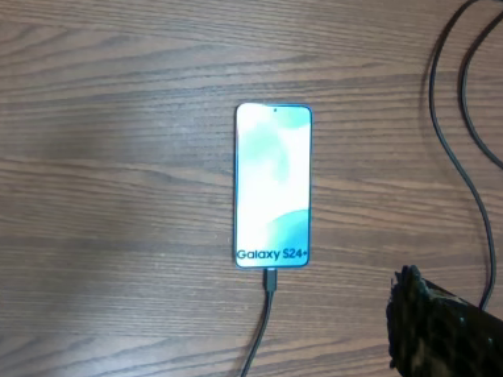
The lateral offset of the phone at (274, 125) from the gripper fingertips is 3.0 in right.
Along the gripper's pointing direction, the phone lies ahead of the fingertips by 12.2 in.
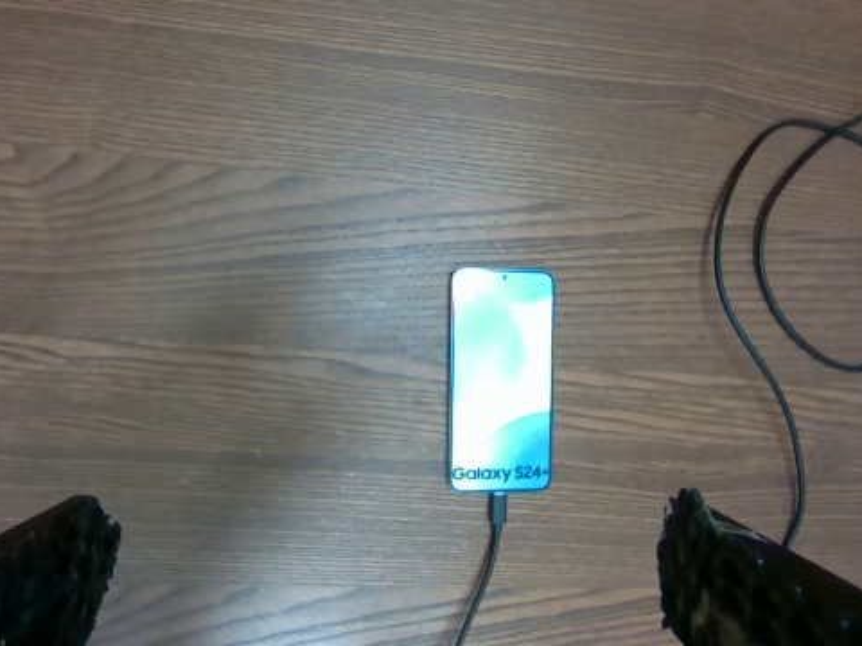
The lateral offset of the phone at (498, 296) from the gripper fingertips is 2.9 in right.
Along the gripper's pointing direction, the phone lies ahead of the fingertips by 12.2 in.
